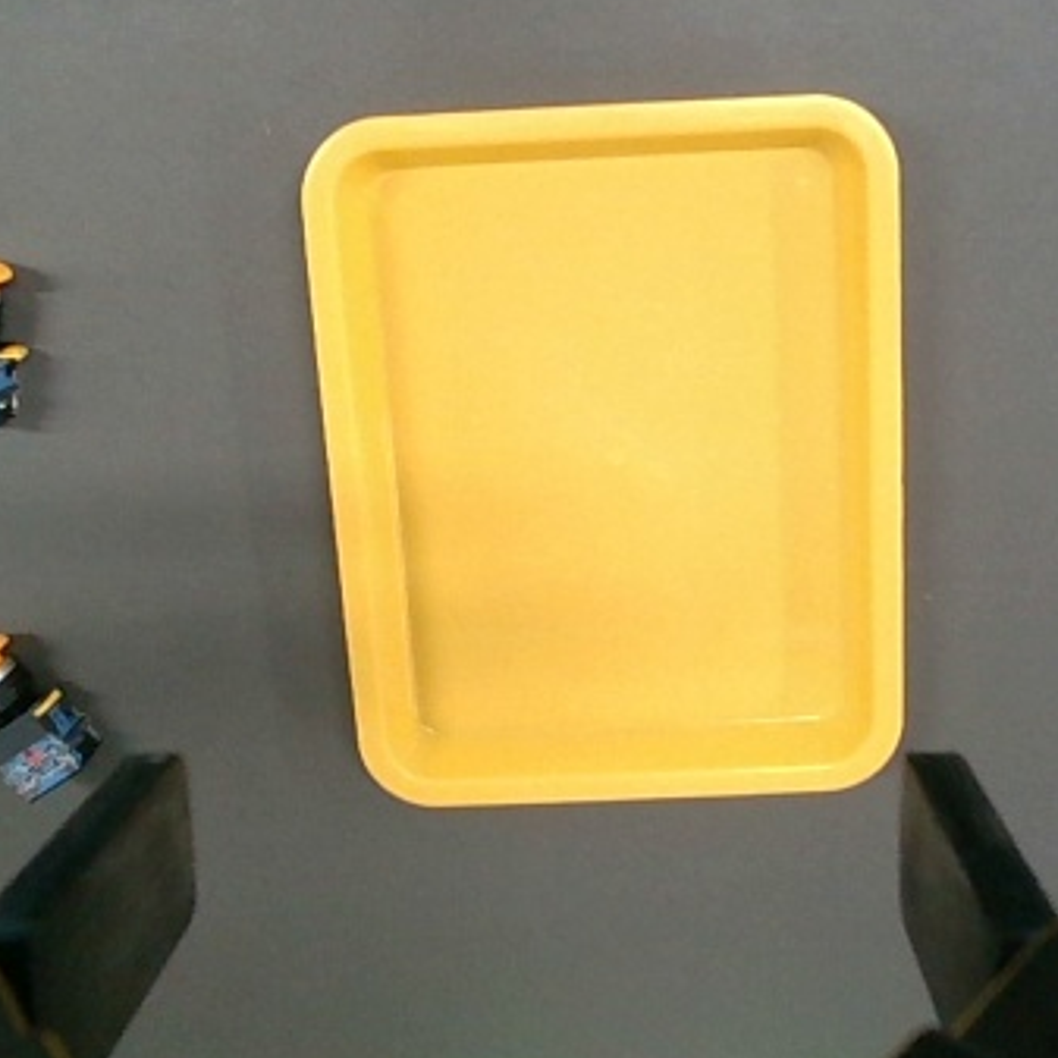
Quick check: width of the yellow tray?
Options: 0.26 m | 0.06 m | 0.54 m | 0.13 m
0.26 m
